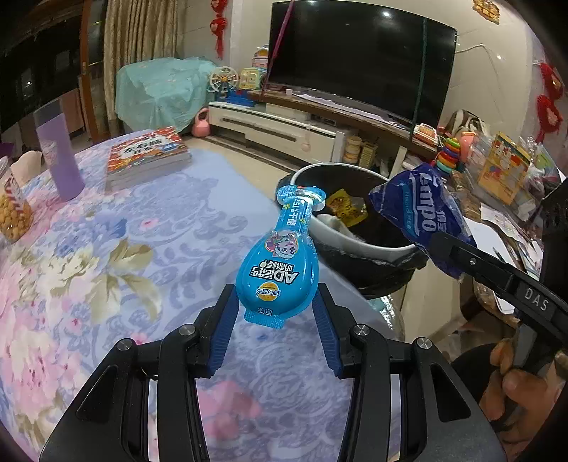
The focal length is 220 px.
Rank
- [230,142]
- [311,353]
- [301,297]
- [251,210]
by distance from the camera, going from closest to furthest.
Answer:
[301,297] → [311,353] → [251,210] → [230,142]

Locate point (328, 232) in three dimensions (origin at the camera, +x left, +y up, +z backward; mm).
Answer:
(-56, 2, -221)

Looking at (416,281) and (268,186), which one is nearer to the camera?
(416,281)

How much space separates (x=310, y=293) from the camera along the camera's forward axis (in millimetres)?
110

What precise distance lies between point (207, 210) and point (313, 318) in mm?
180

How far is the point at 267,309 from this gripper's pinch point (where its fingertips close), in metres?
0.026

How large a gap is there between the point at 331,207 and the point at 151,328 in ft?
1.103

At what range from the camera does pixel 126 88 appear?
139.3cm

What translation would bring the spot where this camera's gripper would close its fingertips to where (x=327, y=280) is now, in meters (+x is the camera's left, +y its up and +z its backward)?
(-0.053, -0.010, -0.077)

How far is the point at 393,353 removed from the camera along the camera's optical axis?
0.067 meters

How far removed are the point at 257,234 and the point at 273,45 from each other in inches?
61.31

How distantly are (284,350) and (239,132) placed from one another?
1.719 metres

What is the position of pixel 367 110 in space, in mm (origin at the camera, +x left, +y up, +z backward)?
(-561, 739, -1075)

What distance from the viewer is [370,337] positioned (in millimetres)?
71

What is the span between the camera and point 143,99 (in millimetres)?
1330

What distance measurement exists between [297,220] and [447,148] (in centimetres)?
113.6

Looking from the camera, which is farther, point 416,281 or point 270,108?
point 270,108

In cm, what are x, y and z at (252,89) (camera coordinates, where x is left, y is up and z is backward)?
(16.2, 109.7, -140.2)

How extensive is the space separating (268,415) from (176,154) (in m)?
0.391

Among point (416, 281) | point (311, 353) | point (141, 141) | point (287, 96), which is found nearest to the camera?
point (311, 353)

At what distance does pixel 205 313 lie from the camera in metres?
0.093

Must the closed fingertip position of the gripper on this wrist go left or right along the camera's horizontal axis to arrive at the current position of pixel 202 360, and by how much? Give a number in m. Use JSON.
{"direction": "left", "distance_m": 0.025}

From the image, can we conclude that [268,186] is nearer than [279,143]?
Yes

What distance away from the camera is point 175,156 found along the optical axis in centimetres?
34.2

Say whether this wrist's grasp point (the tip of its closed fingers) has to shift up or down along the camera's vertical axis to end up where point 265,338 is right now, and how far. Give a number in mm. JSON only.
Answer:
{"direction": "down", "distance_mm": 52}

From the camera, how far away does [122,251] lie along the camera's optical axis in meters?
0.211

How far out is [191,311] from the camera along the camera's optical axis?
0.177 metres
